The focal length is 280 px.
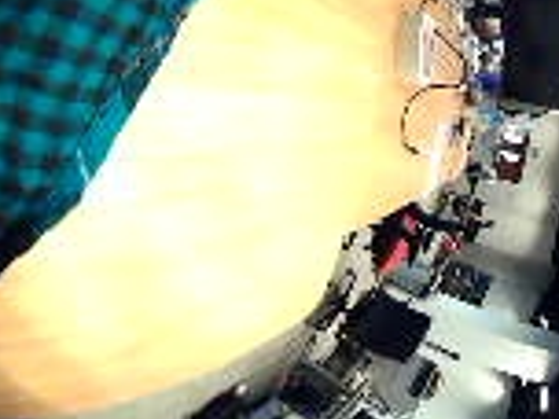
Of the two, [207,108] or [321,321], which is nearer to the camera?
[207,108]

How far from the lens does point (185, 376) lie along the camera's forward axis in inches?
6.88

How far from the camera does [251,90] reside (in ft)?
0.406

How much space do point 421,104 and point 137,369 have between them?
616 millimetres

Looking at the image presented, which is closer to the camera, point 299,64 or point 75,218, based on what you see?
point 75,218

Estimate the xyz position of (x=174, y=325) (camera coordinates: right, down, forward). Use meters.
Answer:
(-0.051, 0.064, 0.145)

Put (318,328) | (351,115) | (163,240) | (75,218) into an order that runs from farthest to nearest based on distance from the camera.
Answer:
(318,328) > (351,115) > (163,240) > (75,218)

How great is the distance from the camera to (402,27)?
36.0 centimetres

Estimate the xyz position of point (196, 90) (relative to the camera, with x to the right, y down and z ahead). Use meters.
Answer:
(-0.032, -0.047, 0.102)

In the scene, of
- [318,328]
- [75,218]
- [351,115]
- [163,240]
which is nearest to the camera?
[75,218]

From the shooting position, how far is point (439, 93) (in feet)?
2.217

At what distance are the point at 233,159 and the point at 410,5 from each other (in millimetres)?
478

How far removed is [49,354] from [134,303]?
0.153ft

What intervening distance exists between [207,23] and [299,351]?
323.7cm

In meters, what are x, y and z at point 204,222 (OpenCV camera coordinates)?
(-0.034, 0.007, 0.131)

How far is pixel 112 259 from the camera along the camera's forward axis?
10.3 cm

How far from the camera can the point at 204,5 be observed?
0.089m

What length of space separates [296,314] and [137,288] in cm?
16.3

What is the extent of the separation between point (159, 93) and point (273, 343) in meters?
2.616

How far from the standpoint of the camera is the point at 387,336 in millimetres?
2270

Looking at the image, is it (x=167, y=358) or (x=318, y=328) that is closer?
(x=167, y=358)

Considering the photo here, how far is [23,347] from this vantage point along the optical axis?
0.282 feet

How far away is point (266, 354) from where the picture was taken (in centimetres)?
242.2
